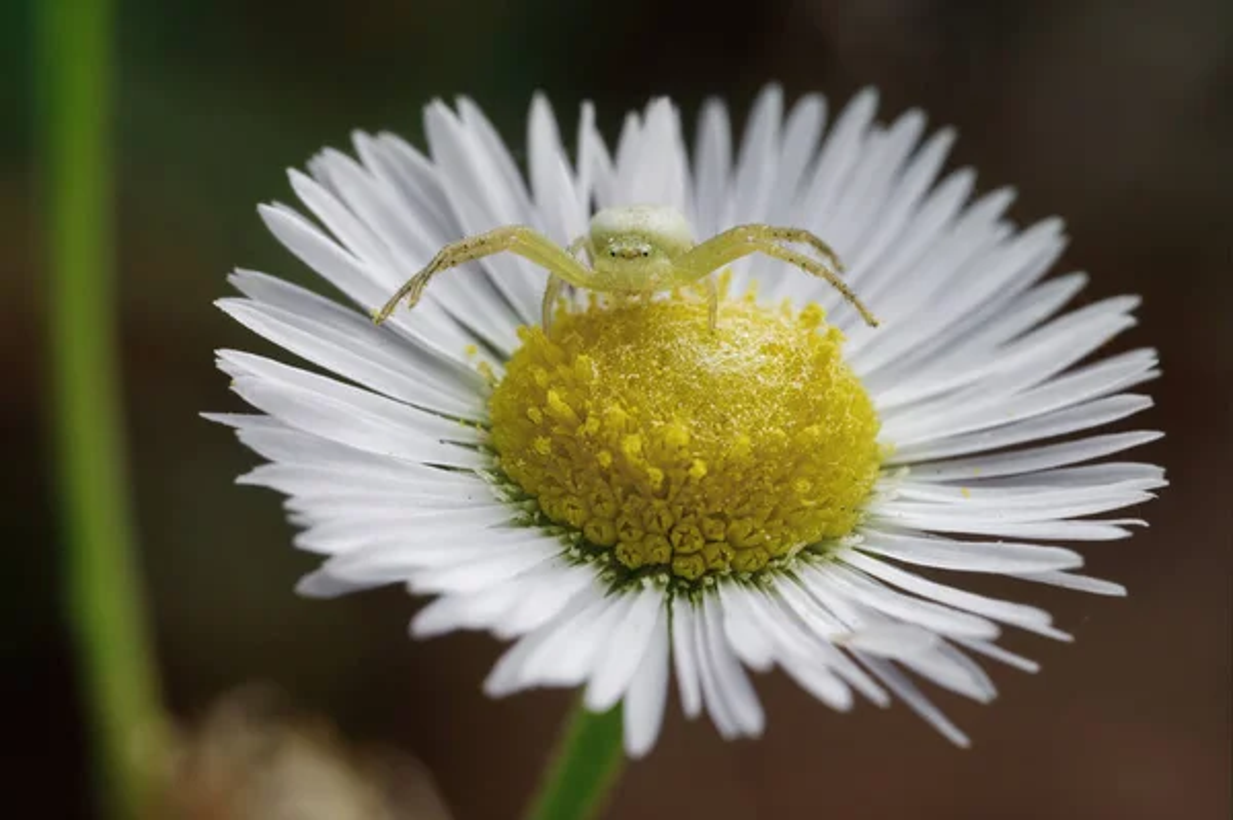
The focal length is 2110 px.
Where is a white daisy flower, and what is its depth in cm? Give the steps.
Pixel: (691, 418)
Edge pixels: (222, 360), (1160, 475)
Apparent span = √((1160 − 222)² + (475 − 360)²) = 945 px
Real span ≈ 1.7 cm
Depth = focal length × real span ÷ apparent span = 2110 × 1.7 ÷ 945 = 3.8 cm
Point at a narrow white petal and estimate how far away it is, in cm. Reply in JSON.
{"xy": [999, 510], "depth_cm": 3.9}
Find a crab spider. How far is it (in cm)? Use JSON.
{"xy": [636, 255], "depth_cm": 4.0}
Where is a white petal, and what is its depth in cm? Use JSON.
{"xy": [1024, 430], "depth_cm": 4.1}
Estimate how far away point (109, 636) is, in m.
0.049
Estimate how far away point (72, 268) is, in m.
0.048
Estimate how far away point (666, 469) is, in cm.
3.7
